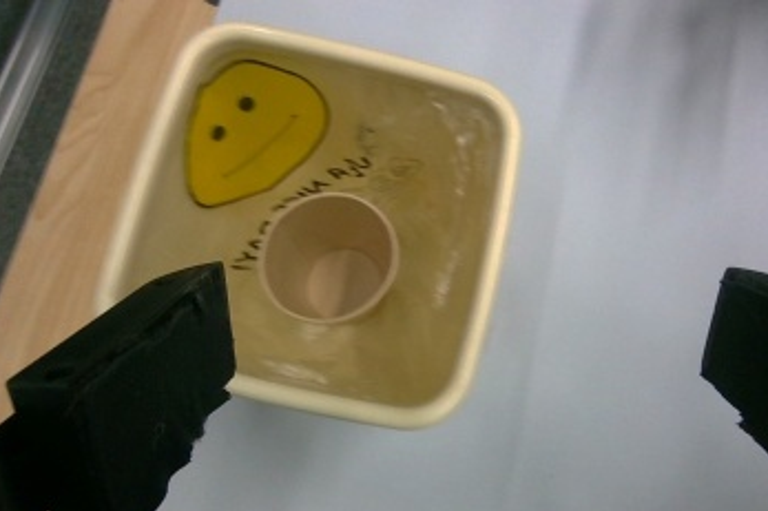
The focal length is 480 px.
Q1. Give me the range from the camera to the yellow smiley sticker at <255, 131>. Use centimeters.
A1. It's roughly 25.4 cm from the lens.

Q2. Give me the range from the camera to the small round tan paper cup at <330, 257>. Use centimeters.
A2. It's roughly 33.7 cm from the lens.

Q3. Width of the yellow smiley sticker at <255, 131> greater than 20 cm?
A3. no

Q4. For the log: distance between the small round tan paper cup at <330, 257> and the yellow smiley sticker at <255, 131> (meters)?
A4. Approximately 0.109 m.

